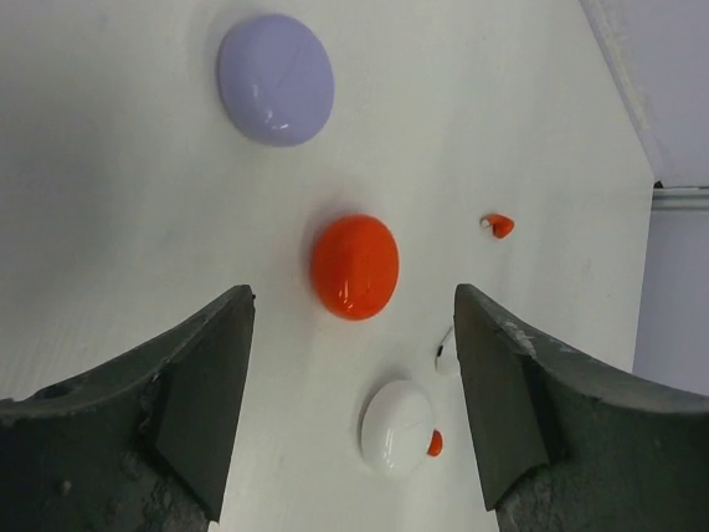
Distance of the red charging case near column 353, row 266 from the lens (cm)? 20.9
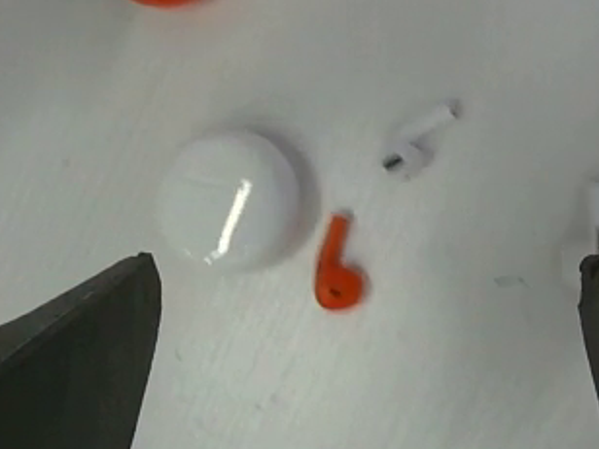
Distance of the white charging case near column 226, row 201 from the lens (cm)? 24.4
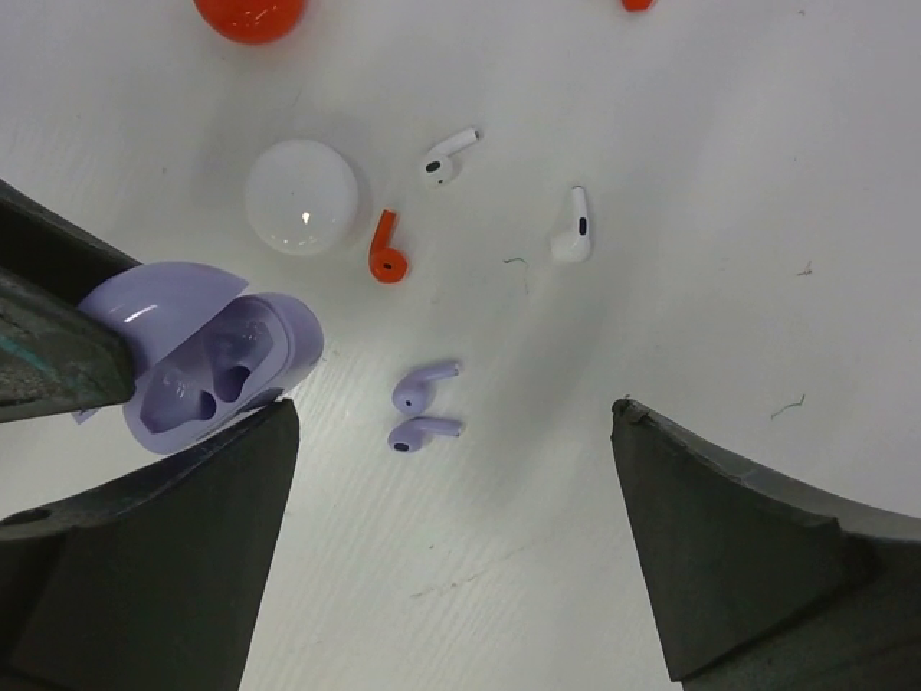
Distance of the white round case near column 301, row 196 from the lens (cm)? 23.4
